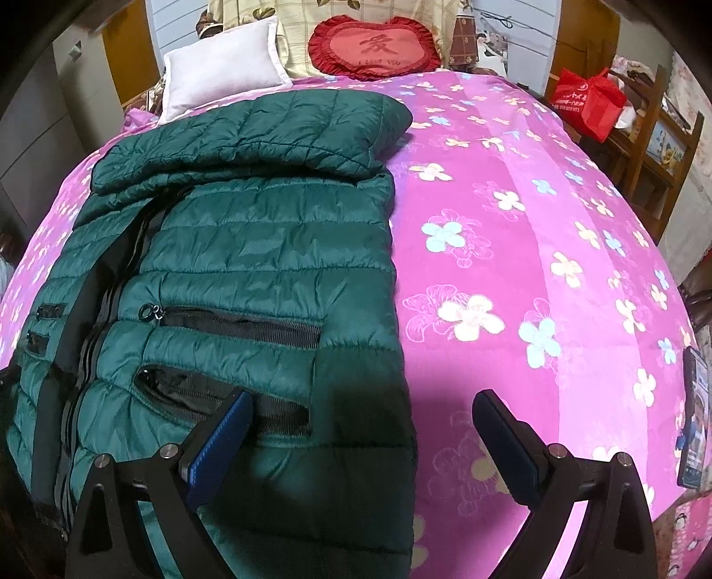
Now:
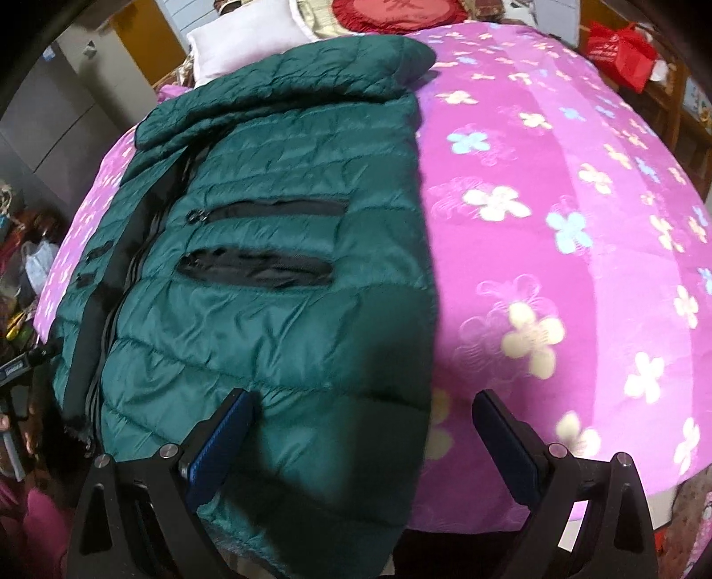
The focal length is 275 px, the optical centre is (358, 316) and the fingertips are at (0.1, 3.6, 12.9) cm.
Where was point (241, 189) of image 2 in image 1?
[200, 290]
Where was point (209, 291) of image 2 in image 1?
[178, 429]
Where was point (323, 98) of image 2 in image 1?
[291, 169]
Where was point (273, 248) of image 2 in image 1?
[242, 383]
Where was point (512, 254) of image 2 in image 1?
[485, 378]
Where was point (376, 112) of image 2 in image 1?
[350, 198]
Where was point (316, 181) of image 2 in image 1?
[285, 296]
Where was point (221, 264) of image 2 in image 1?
[187, 392]
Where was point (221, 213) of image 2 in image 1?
[178, 318]
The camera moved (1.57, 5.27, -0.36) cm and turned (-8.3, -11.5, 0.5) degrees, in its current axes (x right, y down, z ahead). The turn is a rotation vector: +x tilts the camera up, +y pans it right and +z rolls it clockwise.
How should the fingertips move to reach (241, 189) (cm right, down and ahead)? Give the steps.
In image 1: (200, 290)
Lens distortion: too large to triangulate
Depth ≈ 17.3 cm
Right of the camera ≈ -8.6 cm
Down from the camera ≈ -9.2 cm
Offset = (right, down, depth) - fingertips = (-8.6, -9.2, 17.3) - (0.1, 3.6, 12.9) = (-8.7, -12.8, 4.4) cm
Between the fingers? no
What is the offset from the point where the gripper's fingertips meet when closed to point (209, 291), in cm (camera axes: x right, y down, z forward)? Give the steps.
In image 1: (178, 429)
Lens distortion: too large to triangulate
Depth ≈ 13.6 cm
Right of the camera ≈ -8.2 cm
Down from the camera ≈ -1.4 cm
Offset = (right, down, depth) - fingertips = (-8.2, -1.4, 13.6) - (0.1, 3.6, 12.9) = (-8.3, -5.0, 0.7) cm
Between the fingers? no
